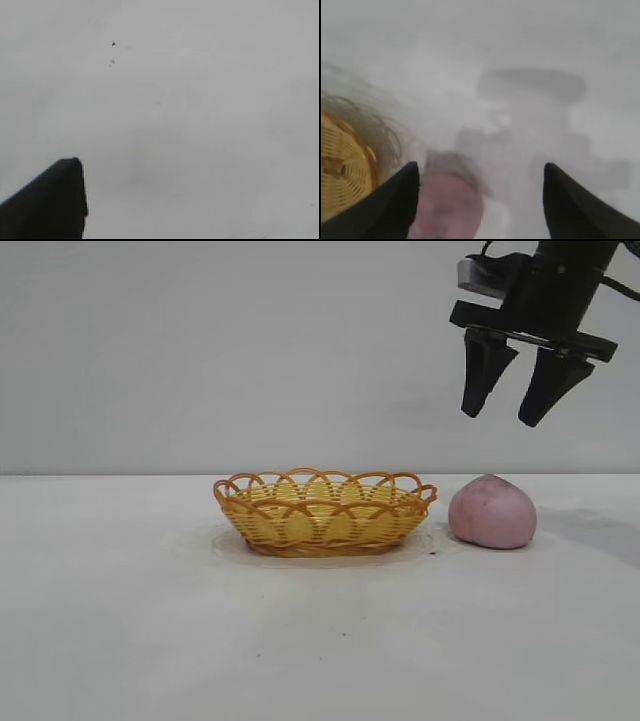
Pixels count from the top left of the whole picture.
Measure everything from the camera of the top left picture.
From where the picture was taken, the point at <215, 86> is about 40.6 centimetres away.
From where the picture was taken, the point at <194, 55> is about 42.5 centimetres away.
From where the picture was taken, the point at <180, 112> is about 39.8 centimetres away.
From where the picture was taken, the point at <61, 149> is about 39.8 centimetres away.
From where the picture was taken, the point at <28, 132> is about 41.1 centimetres away.
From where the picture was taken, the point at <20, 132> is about 41.2 centimetres away.
